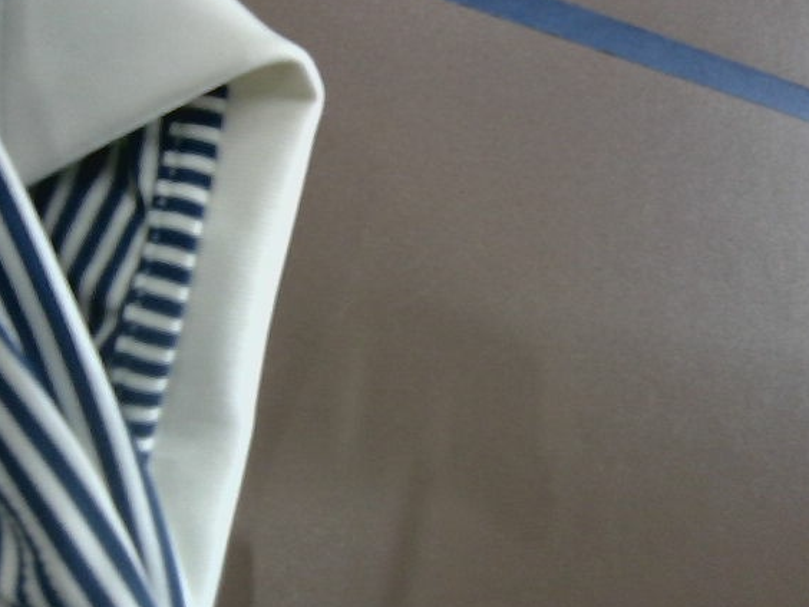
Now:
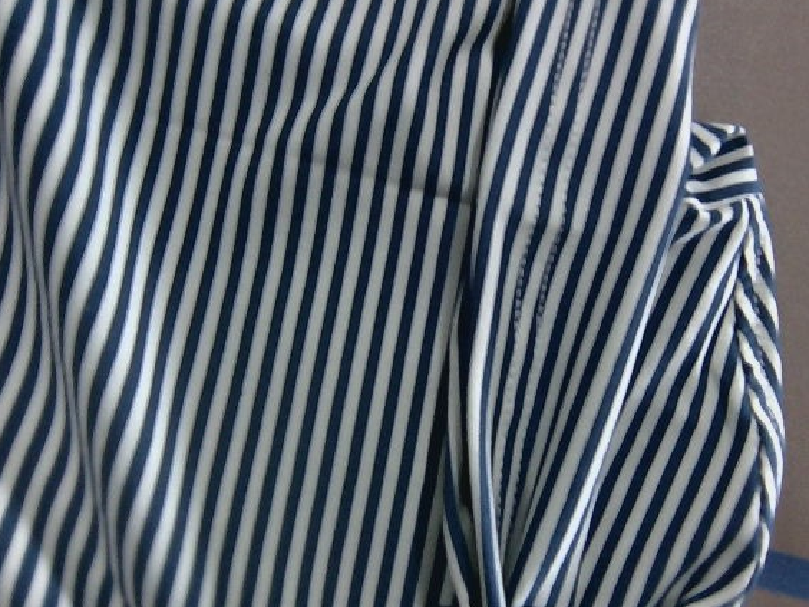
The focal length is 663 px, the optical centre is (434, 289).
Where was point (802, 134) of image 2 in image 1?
out of view
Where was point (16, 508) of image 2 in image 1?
out of view
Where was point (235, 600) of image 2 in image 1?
out of view
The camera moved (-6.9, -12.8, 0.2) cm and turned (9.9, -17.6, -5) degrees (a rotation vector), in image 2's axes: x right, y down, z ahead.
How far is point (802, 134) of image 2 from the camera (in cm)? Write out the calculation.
Match in image 1: out of view, so can't triangulate
Depth by eye ≈ 18.0 cm
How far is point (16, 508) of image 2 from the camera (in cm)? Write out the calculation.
Match in image 1: out of view, so can't triangulate
Depth by eye ≈ 14.6 cm
